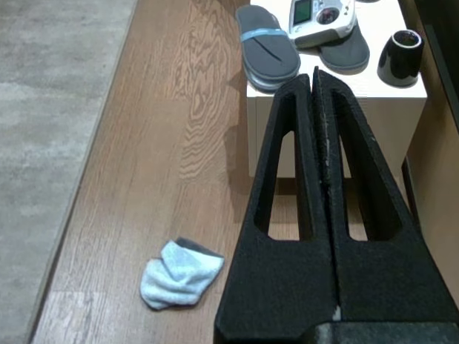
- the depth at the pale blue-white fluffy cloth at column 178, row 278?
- Estimated at 1078 mm.
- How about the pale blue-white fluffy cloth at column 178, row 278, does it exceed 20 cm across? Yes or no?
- No
